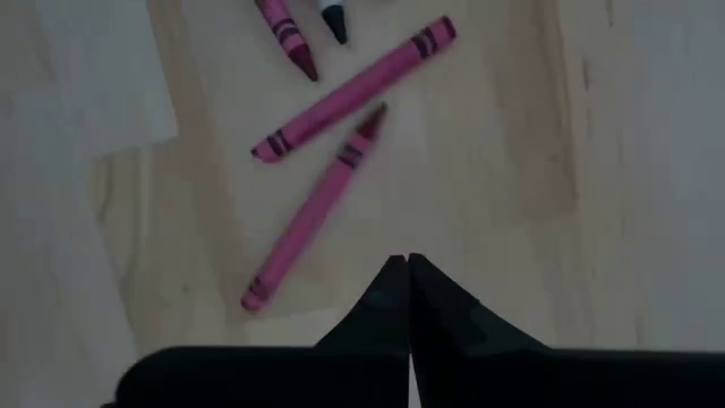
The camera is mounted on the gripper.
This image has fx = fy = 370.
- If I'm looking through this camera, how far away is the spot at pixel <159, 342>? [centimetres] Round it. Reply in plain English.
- In camera coordinates, the spot at pixel <159, 342> has a depth of 16 centimetres.
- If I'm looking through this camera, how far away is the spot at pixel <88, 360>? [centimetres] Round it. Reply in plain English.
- In camera coordinates, the spot at pixel <88, 360> has a depth of 16 centimetres.
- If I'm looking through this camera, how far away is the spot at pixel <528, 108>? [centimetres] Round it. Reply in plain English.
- In camera coordinates, the spot at pixel <528, 108> has a depth of 13 centimetres.
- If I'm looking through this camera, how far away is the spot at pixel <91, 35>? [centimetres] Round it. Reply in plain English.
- In camera coordinates, the spot at pixel <91, 35> has a depth of 14 centimetres.
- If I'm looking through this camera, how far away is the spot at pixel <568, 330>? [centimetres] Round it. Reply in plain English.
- In camera coordinates, the spot at pixel <568, 330> has a depth of 13 centimetres.
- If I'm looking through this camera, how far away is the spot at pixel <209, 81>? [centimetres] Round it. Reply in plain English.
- In camera coordinates, the spot at pixel <209, 81> has a depth of 14 centimetres.
